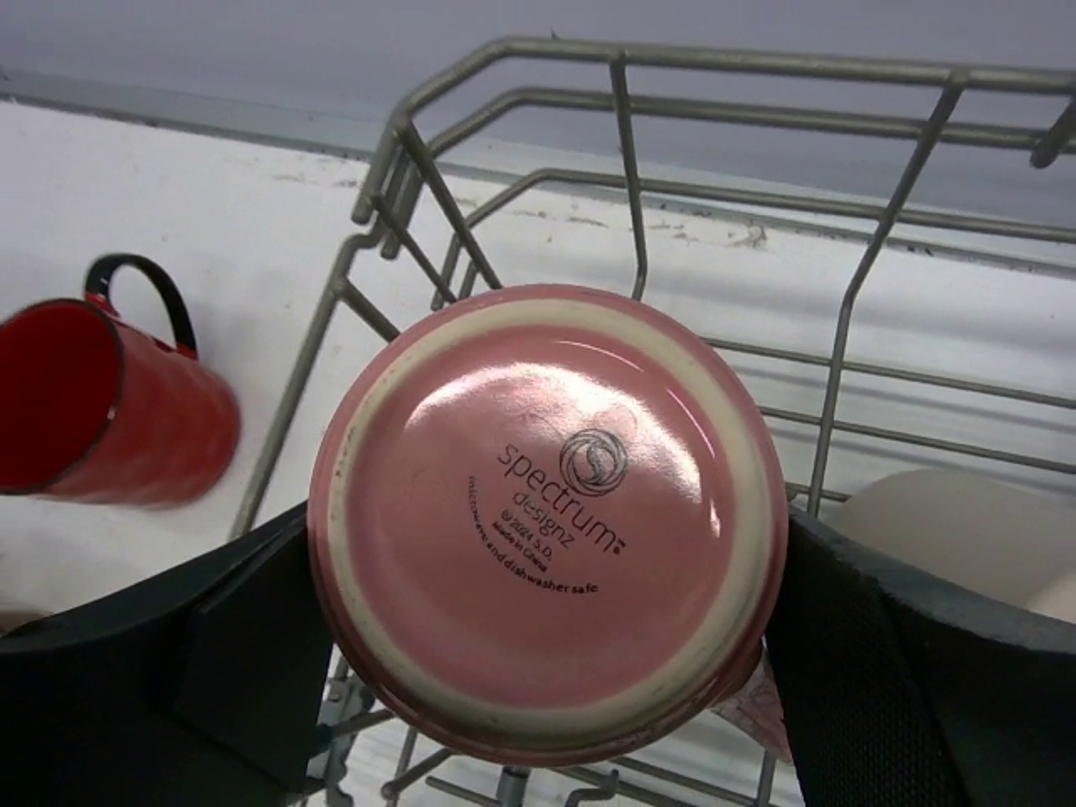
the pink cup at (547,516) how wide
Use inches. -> It's about 3.2 in across.
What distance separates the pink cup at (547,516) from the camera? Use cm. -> The pink cup at (547,516) sits about 11.3 cm away.
